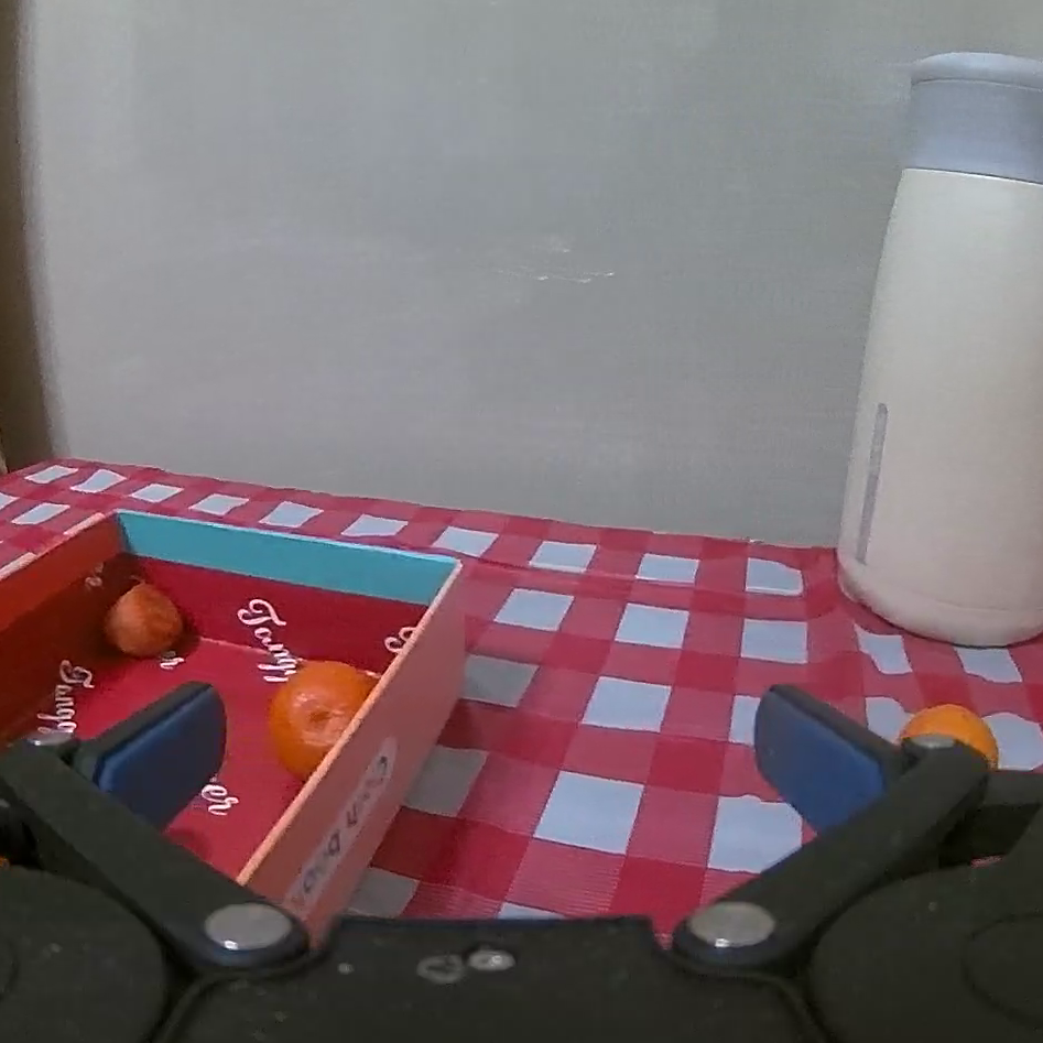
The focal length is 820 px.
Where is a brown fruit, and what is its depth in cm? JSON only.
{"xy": [142, 622], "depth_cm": 32.3}
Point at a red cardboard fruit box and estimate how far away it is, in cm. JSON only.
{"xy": [20, 656], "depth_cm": 28.3}
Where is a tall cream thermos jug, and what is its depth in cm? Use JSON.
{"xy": [1023, 259], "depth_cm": 26.9}
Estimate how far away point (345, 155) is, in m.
0.494
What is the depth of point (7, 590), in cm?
27.7
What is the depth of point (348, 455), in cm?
56.6
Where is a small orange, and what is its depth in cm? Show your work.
Location: (314, 706)
Edges: (277, 757), (344, 663)
Size in pixels = √((344 - 277)² + (757 - 663)²) = 115 px
Real size ≈ 3.8 cm
Depth = focal length × real size / size in pixels = 820 × 3.8 / 115 = 27.1 cm
